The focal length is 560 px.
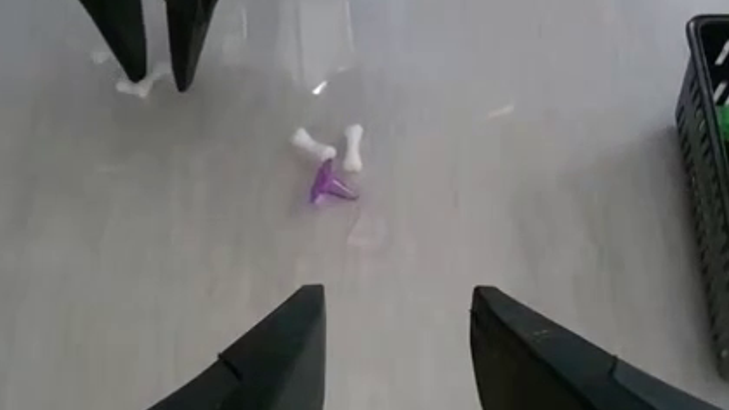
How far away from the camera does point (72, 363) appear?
246 millimetres

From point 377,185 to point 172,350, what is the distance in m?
0.120

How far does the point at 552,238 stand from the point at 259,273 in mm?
134

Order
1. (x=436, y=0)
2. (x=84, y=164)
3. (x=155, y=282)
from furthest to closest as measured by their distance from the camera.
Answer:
1. (x=436, y=0)
2. (x=84, y=164)
3. (x=155, y=282)

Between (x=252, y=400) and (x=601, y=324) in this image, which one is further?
(x=601, y=324)

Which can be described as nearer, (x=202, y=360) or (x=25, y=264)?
(x=202, y=360)

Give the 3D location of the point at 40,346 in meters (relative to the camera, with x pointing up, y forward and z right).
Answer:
(-0.064, 0.251, -0.147)

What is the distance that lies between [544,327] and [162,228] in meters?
0.225

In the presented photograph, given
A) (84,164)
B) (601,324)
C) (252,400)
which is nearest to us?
(252,400)

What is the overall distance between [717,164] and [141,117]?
0.887 ft

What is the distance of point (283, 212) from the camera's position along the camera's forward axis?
0.888ft

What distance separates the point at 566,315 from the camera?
0.239 metres

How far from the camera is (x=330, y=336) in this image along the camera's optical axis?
243mm

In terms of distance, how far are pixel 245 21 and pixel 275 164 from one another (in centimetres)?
9.9

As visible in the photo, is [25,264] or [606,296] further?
[25,264]

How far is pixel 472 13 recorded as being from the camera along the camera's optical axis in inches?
12.45

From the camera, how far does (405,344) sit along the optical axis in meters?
0.239

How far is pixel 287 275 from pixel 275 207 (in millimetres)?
36

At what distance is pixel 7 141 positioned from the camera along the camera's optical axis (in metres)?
0.303

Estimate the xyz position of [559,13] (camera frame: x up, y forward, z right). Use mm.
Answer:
(105, 311, 107)

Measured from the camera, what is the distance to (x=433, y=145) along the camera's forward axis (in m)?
0.281

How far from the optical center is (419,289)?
24.9cm

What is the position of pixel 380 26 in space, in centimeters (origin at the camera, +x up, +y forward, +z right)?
(9.9, 31.7, 0.9)
